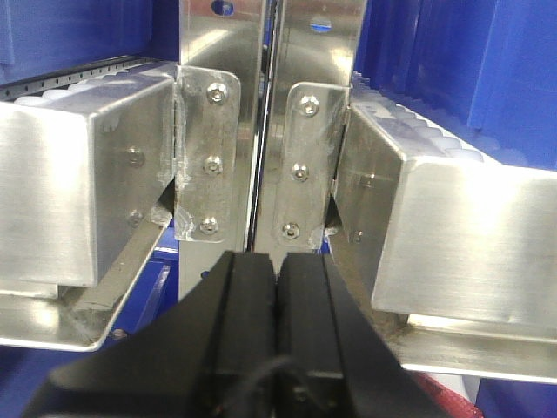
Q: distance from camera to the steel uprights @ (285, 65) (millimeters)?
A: 271 mm.
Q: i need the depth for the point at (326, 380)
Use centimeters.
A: 6.6 cm.
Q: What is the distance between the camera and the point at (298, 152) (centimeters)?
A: 28.8 cm.
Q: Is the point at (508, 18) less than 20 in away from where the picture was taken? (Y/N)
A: Y.
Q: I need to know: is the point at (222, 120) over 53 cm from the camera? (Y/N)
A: N.
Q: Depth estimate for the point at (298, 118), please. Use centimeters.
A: 27.7 cm.
